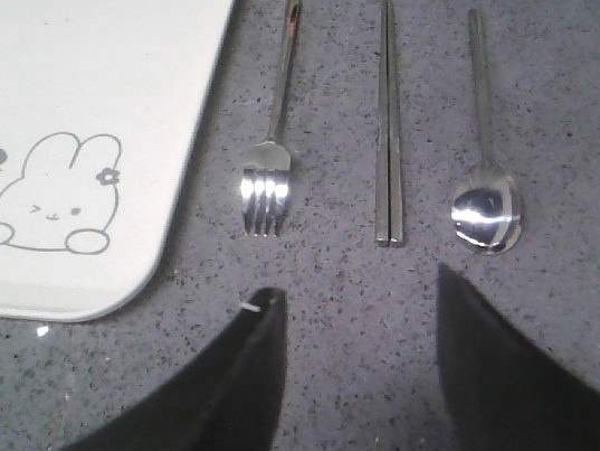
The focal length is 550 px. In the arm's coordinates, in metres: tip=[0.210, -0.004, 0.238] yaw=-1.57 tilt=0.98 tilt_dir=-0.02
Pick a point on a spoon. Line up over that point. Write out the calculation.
Spoon: at (485, 203)
Spot straight below the gripper: (359, 445)
Offset right in the image ≈ 0.068 m
Offset up in the image ≈ 0.115 m
Image right, in the arm's axes = (cos(yaw), sin(yaw)) = (cos(-1.57), sin(-1.57)) = (0.001, -1.000)
Image up, in the arm's axes = (-sin(yaw), cos(yaw)) = (1.000, 0.001)
Move = offset right * image right + offset up * image up = 0.068 * (0.001, -1.000) + 0.115 * (1.000, 0.001) = (0.115, -0.068) m
Goal = tip + move = (0.210, -0.004) + (0.115, -0.068) = (0.325, -0.072) m
Length of the move = sqrt(0.115^2 + (-0.068)^2) = 0.134 m
Lined up to begin with (within 0.02 m)? 0.134 >= 0.02, so no
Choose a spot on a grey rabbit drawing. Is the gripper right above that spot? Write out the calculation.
Grey rabbit drawing: at (60, 204)
Spot straight below the gripper: (359, 445)
Offset right in the image ≈ -0.149 m
Offset up in the image ≈ 0.109 m
Image right, in the arm's axes = (cos(yaw), sin(yaw)) = (cos(-1.57), sin(-1.57)) = (0.001, -1.000)
Image up, in the arm's axes = (-sin(yaw), cos(yaw)) = (1.000, 0.001)
Move = offset right * image right + offset up * image up = -0.149 * (0.001, -1.000) + 0.109 * (1.000, 0.001) = (0.109, 0.149) m
Goal = tip + move = (0.210, -0.004) + (0.109, 0.149) = (0.319, 0.145) m
Length of the move = sqrt(0.109^2 + 0.149^2) = 0.185 m
Lined up (within 0.02 m)? 0.185 >= 0.02, so no
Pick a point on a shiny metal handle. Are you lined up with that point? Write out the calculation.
Shiny metal handle: at (294, 2)
Spot straight below the gripper: (359, 445)
Offset right in the image ≈ -0.041 m
Offset up in the image ≈ 0.271 m
Image right, in the arm's axes = (cos(yaw), sin(yaw)) = (cos(-1.57), sin(-1.57)) = (0.001, -1.000)
Image up, in the arm's axes = (-sin(yaw), cos(yaw)) = (1.000, 0.001)
Move = offset right * image right + offset up * image up = -0.041 * (0.001, -1.000) + 0.271 * (1.000, 0.001) = (0.271, 0.041) m
Goal = tip + move = (0.210, -0.004) + (0.271, 0.041) = (0.481, 0.037) m
Length of the move = sqrt(0.271^2 + 0.041^2) = 0.274 m
Lined up (within 0.02 m)? 0.274 >= 0.02, so no
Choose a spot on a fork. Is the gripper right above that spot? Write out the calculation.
Fork: at (266, 159)
Spot straight below the gripper: (359, 445)
Offset right in the image ≈ -0.050 m
Offset up in the image ≈ 0.140 m
Image right, in the arm's axes = (cos(yaw), sin(yaw)) = (cos(-1.57), sin(-1.57)) = (0.001, -1.000)
Image up, in the arm's axes = (-sin(yaw), cos(yaw)) = (1.000, 0.001)
Move = offset right * image right + offset up * image up = -0.050 * (0.001, -1.000) + 0.140 * (1.000, 0.001) = (0.140, 0.050) m
Goal = tip + move = (0.210, -0.004) + (0.140, 0.050) = (0.350, 0.046) m
Length of the move = sqrt(0.140^2 + 0.050^2) = 0.149 m
Lined up (within 0.02 m)? 0.149 >= 0.02, so no
